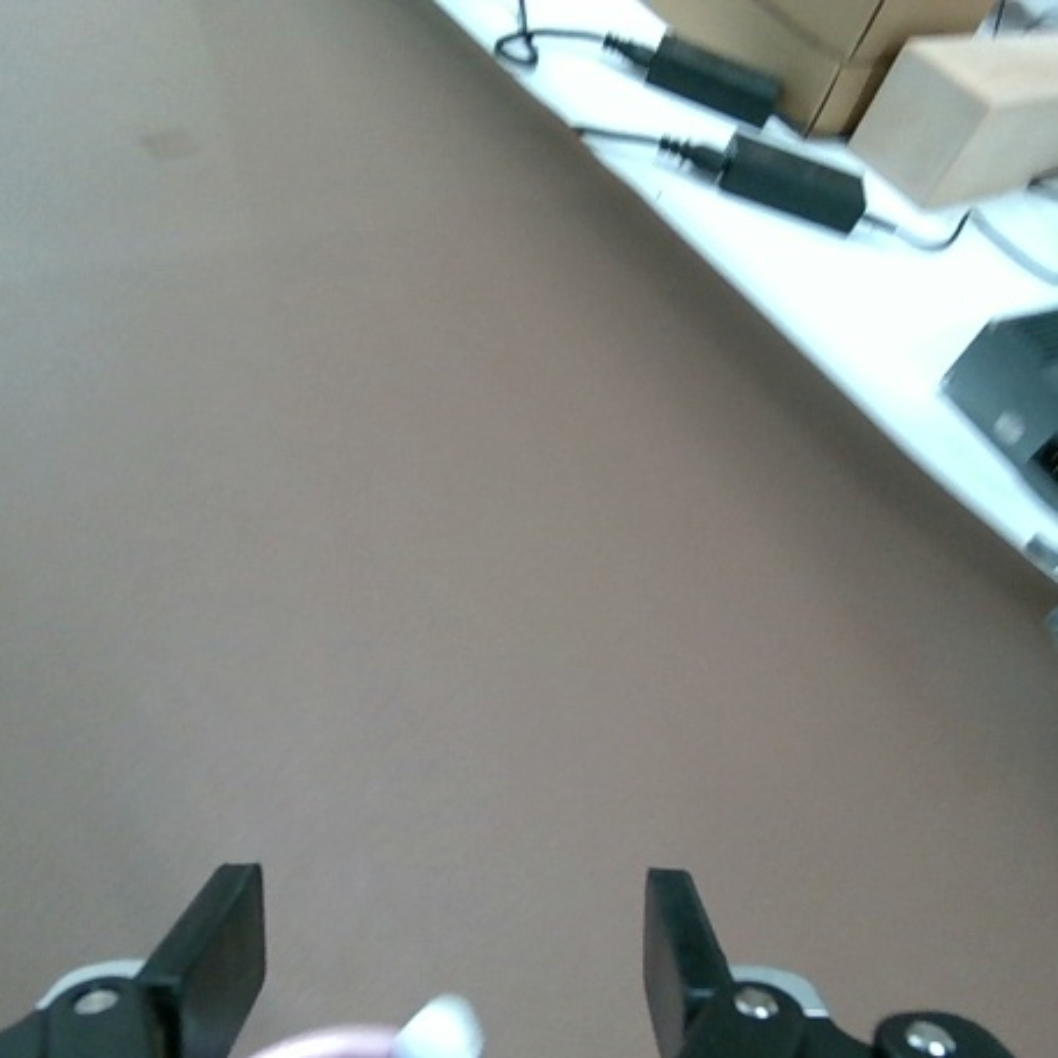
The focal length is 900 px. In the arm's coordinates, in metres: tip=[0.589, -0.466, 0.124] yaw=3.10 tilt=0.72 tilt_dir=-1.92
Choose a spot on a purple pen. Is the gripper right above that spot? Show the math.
Purple pen: pixel (437, 1052)
Where the gripper would land: (369, 1013)
Gap right in the picture ≈ 0.012 m
Gap up in the picture ≈ -0.017 m
Picture right, in the arm's axes = (cos(yaw), sin(yaw)) = (cos(3.10), sin(3.10)) = (-0.999, 0.042)
Picture up, in the arm's axes = (-sin(yaw), cos(yaw)) = (-0.042, -0.999)
Move = gap right * picture right + gap up * picture up = 0.012 * (-0.999, 0.042) + (-0.017) * (-0.042, -0.999) = (-0.011, 0.017) m
Goal = tip + move = (0.589, -0.466) + (-0.011, 0.017) = (0.578, -0.449) m
Distance to move = sqrt((-0.011)^2 + 0.017^2) = 0.02025 m
Lined up (within 0.02 m)? 0.02025 >= 0.02, so no
